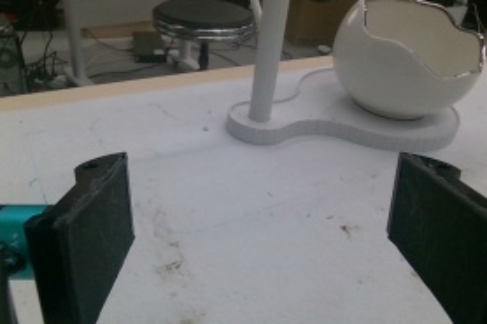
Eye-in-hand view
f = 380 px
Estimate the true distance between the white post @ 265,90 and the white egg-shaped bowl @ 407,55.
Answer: They're about 11.9 cm apart.
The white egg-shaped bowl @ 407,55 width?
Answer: I'd estimate 12.7 cm.
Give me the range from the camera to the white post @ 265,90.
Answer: 32.8 cm.
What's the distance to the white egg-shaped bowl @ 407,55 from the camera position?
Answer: Close to 31.0 cm.
